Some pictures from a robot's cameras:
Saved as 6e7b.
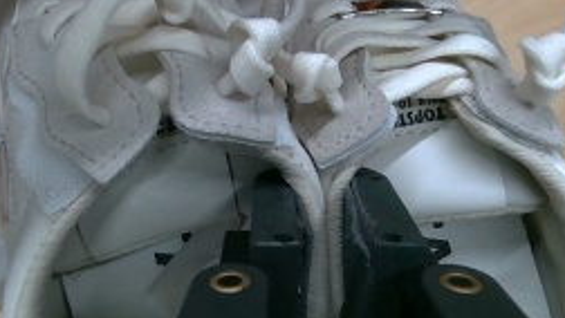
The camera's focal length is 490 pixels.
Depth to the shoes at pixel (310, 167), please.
0.096 m
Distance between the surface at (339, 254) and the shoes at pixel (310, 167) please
0.018 m
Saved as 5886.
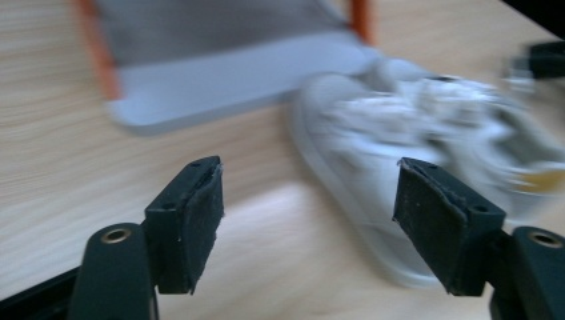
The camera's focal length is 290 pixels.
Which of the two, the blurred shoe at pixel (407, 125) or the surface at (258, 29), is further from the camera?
the surface at (258, 29)
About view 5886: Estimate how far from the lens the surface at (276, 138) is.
0.224 m
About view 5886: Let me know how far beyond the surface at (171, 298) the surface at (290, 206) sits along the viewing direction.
0.040 m
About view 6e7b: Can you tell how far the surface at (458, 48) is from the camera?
0.109 m
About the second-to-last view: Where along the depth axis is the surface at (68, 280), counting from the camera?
0.103 m
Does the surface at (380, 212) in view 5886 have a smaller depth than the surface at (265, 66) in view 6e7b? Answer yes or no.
no
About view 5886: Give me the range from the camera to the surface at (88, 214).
0.172 m
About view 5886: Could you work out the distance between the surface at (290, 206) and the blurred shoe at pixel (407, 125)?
0.088 m
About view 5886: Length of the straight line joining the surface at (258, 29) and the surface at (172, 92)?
0.118 m
